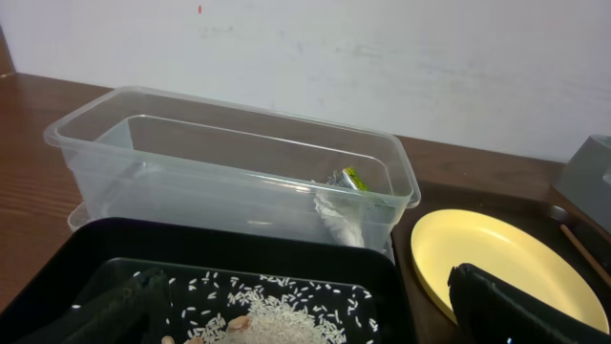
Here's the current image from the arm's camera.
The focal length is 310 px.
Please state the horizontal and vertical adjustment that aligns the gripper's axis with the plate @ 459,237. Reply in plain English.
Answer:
Move the gripper 18.5 cm right and 16.4 cm down.
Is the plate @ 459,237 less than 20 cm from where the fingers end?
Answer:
no
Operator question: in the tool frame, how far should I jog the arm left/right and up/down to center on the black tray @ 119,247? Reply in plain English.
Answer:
Move 16.4 cm left and 10.5 cm down.
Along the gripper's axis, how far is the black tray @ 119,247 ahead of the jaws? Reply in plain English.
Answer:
Approximately 14.2 cm.
